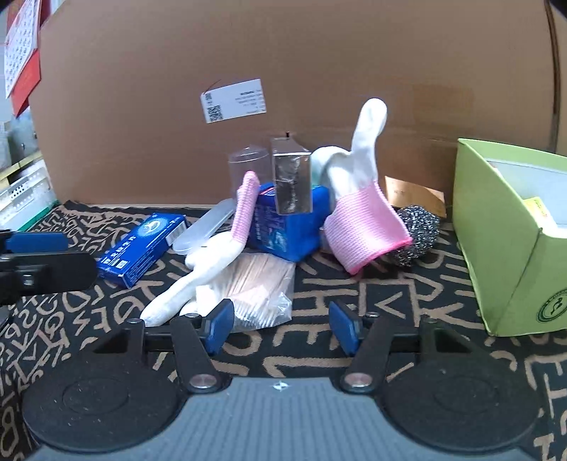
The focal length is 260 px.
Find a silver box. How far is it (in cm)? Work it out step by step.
Location: (291, 180)
Endpoints: (272, 175), (310, 172)
Size in pixels = √((310 − 272)² + (175 − 172)²) = 38 px
Actual size ≈ 2.3 cm
Distance = focal length × actual size / size in pixels = 260 × 2.3 / 38 = 15.7 cm
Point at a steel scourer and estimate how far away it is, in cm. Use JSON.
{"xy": [416, 234], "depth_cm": 19.2}
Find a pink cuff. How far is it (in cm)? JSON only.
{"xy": [244, 208], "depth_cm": 20.2}
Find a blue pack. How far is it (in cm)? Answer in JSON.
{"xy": [286, 227], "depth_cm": 20.5}
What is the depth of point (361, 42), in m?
0.201
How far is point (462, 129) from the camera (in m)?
0.217
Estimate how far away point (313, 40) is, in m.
0.212
